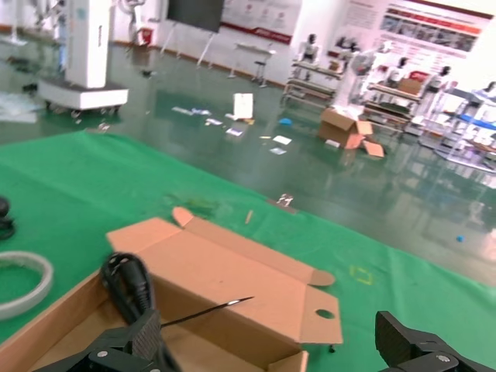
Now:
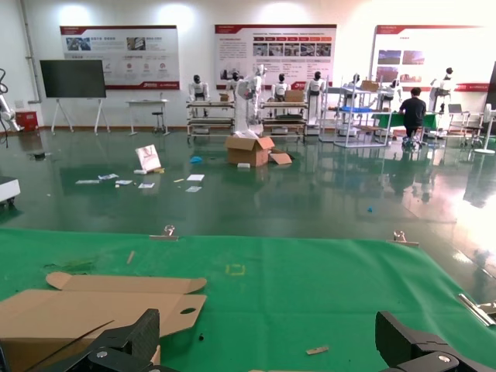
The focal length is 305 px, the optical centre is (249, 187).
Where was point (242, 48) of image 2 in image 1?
[370, 17]
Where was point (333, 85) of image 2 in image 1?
[459, 87]
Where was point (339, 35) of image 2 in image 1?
[489, 29]
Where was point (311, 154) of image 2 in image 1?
[402, 154]
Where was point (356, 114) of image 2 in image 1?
[472, 126]
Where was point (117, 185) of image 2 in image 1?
[207, 123]
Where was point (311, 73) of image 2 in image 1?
[437, 65]
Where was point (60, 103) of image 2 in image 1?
[175, 27]
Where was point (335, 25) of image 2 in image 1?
[491, 17]
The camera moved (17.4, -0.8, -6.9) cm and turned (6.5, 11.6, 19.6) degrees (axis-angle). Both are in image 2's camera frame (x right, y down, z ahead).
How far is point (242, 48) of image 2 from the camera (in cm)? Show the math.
In image 1: (370, 17)
Lens distortion: small
Corrected for the turn = (370, 17) rotated by (-6.5, -11.6, -19.6) degrees = (248, 47)
Shift in x = 248 − 242 = 6 px, too small to triangulate
Depth ≈ 689.3 cm
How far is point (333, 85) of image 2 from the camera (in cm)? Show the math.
In image 1: (459, 87)
Lens distortion: small
Corrected for the turn = (459, 87) rotated by (-6.5, -11.6, -19.6) degrees = (341, 85)
Shift in x = 341 − 333 = 8 px, too small to triangulate
Depth ≈ 705.1 cm
